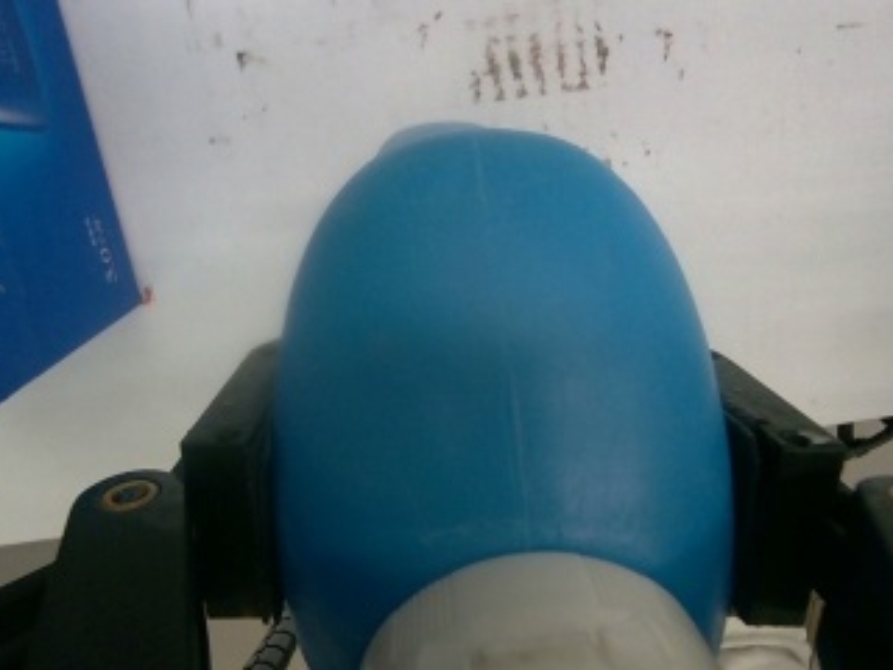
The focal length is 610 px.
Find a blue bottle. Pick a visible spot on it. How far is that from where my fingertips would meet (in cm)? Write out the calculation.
Where the fingertips would meet: pixel (470, 375), depth ≈ 11.4 cm
Blue bottle: pixel (498, 378), depth ≈ 6.9 cm
Ahead = object depth - fingertip depth = 6.9 - 11.4 = -4.5 cm
Right of the fingertips ≈ -0.1 cm
Down from the fingertips ≈ -0.3 cm
Total distance = √(ahead² + right² + down²) = √((-4.5)² + (-0.1)² + (-0.3)²) = 4.5 cm
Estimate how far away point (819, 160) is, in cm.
33.5
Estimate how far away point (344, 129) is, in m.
0.312
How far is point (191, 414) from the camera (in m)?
0.359
